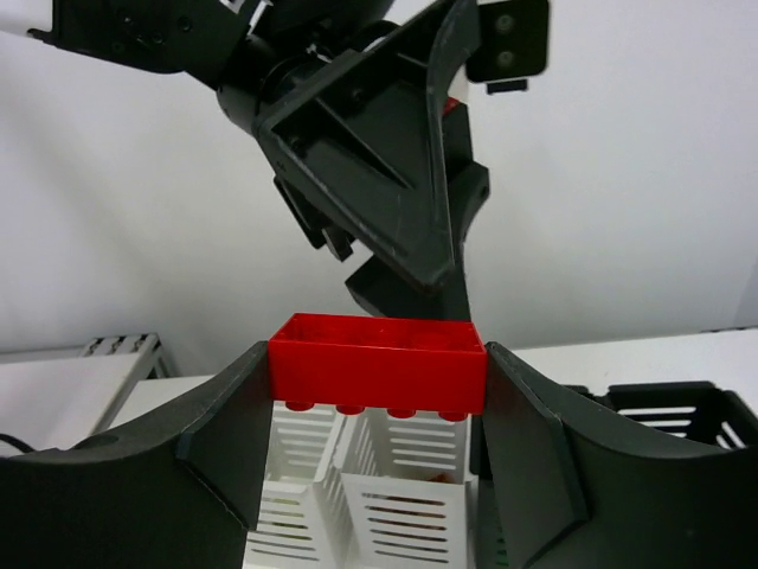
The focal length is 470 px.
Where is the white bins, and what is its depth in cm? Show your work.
Pixel: (355, 505)
Edge pixels: (345, 488), (466, 488)
Size in the image = 466 - 345 = 121 px
Physical size: about 7.3 cm
Depth = focal length * physical size / size in the image = 470 * 7.3 / 121 = 28.4 cm
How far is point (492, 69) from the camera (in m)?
0.230
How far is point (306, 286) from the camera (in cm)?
58.3
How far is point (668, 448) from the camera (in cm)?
6.9
